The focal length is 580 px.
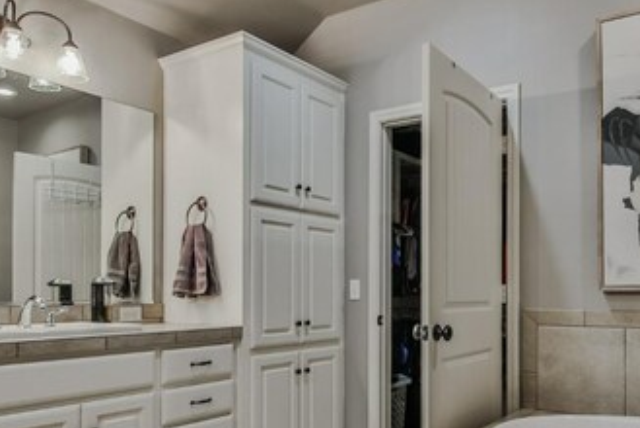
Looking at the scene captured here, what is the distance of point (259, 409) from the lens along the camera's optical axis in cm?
281

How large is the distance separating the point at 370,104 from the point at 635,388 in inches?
80.3

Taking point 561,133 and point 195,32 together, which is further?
point 195,32

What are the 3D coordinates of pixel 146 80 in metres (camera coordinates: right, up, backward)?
(-0.86, 0.67, -3.33)

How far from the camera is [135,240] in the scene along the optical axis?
124 inches

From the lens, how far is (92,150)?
3.08m

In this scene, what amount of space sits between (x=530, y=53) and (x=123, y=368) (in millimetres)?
2250

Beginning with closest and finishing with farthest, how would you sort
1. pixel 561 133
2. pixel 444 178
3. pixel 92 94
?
pixel 444 178, pixel 561 133, pixel 92 94

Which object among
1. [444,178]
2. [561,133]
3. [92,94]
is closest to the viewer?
[444,178]

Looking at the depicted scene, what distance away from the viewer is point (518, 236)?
2638mm

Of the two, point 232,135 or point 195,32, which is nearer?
point 232,135

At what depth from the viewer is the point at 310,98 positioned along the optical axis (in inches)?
128

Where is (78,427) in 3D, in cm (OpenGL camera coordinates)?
(-85, -77, -219)

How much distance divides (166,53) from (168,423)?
6.46 feet

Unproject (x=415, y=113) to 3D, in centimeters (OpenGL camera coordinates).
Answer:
(53, 53, -317)

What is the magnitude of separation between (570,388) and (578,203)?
84 centimetres

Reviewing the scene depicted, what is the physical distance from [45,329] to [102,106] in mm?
1179

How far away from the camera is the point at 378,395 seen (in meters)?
3.11

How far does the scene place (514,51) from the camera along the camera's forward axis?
2.80 m

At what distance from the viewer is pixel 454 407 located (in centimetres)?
210

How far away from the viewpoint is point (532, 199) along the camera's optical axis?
2.63m

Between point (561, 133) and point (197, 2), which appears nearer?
point (561, 133)

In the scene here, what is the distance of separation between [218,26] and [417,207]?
6.18ft
